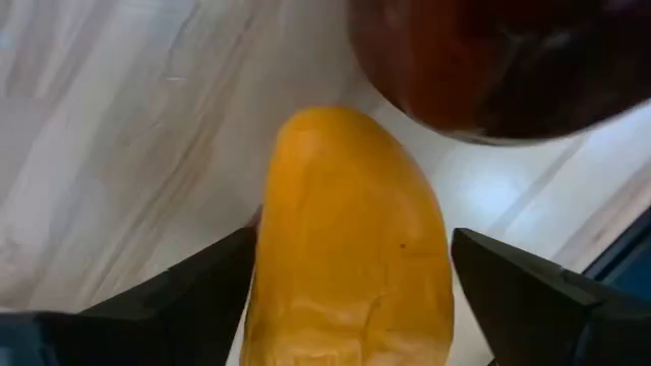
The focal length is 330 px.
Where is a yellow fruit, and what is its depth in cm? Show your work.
Position in the image: (351, 305)
Edges: (259, 236), (445, 236)
Size in the image = 445 − 259 = 186 px
Real size ≈ 4.9 cm
Depth = focal length × real size ÷ size in the image = 330 × 4.9 ÷ 186 = 8.7 cm
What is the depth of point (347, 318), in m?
0.080
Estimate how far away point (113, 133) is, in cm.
8.9
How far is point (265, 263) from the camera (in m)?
0.083
